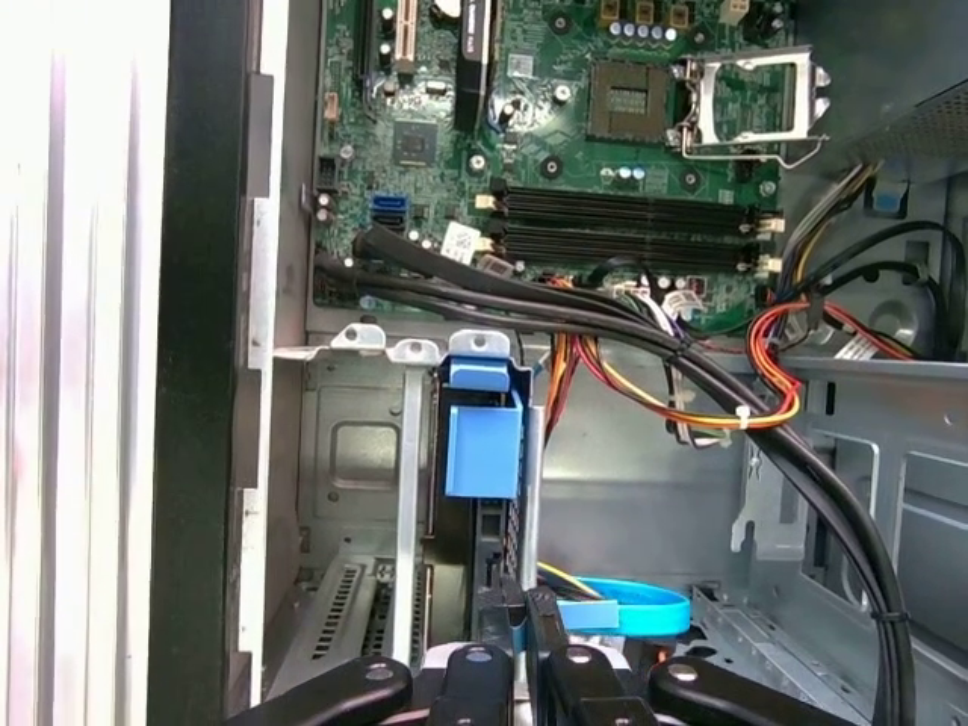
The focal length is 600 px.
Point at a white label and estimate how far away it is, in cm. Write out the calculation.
Pixel: (462, 238)
Edge pixels: (453, 260), (466, 225)
Size in pixels = √((466 − 453)² + (260 − 225)²) = 37 px
Real size ≈ 1.4 cm
Depth = focal length × real size ÷ size in pixels = 600 × 1.4 ÷ 37 = 22.7 cm
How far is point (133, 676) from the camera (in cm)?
32.4
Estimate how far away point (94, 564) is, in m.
0.319
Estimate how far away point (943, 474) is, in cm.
21.3
